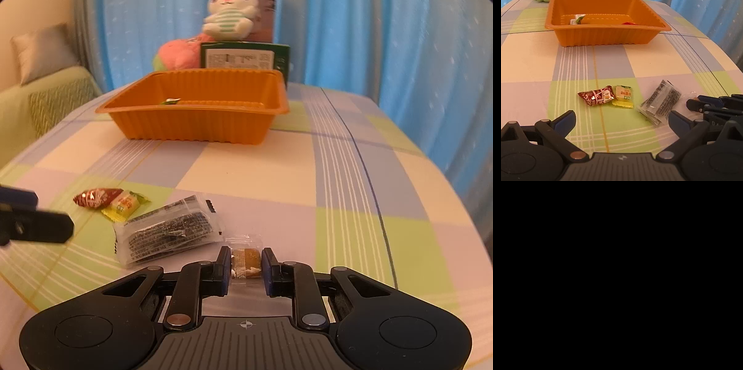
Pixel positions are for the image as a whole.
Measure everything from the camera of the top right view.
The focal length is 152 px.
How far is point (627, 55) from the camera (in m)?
0.321
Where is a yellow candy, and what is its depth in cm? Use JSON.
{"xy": [623, 96], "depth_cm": 22.3}
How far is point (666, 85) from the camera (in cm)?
24.4
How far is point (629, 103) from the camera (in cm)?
22.2
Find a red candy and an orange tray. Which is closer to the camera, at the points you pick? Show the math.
Red candy: pixel (596, 95), depth: about 20.8 cm
Orange tray: pixel (606, 36), depth: about 30.7 cm
Depths: 20.8 < 30.7
Closer: red candy
